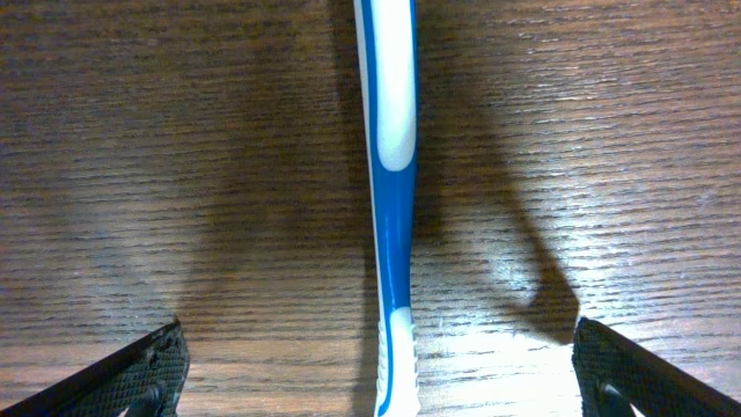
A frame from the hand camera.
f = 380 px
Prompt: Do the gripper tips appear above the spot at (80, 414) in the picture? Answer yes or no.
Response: Yes

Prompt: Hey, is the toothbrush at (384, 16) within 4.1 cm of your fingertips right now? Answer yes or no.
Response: No

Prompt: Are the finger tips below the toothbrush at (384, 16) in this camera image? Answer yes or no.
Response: Yes

